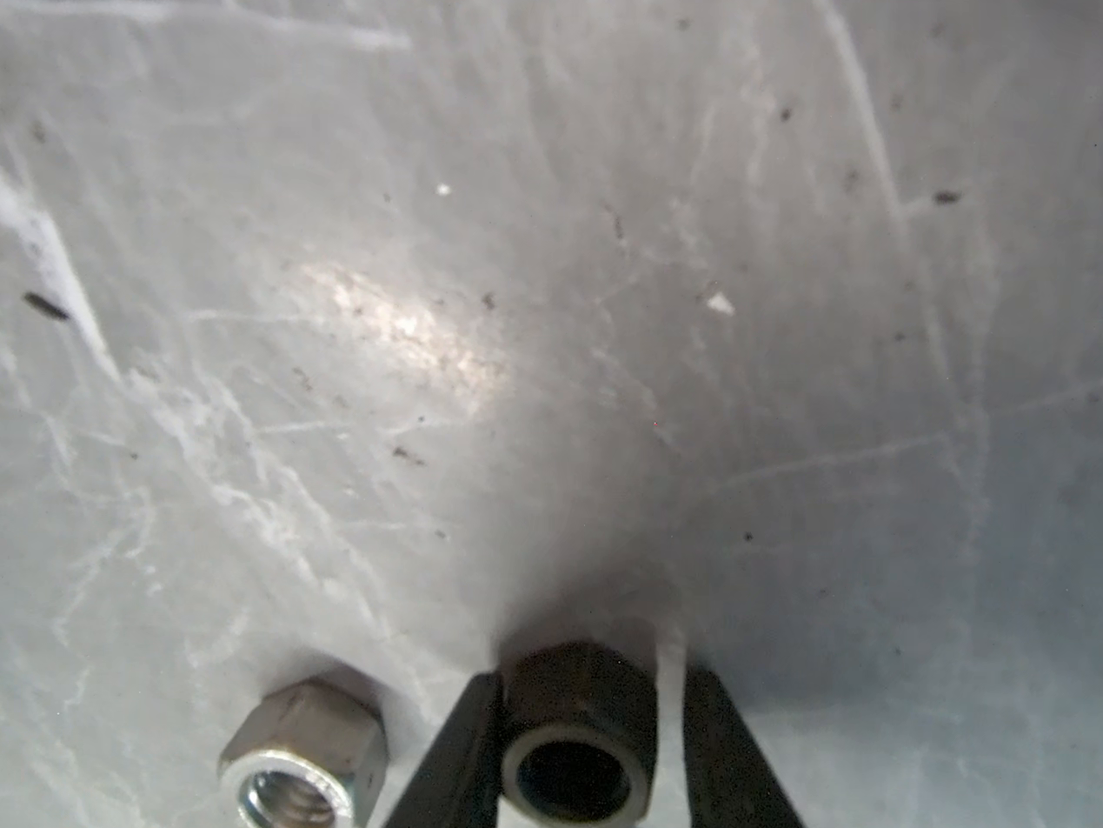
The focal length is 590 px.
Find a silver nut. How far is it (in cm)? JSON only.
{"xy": [302, 766], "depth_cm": 9.3}
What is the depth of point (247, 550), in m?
0.10
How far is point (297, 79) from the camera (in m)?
0.07
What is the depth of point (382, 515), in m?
0.09
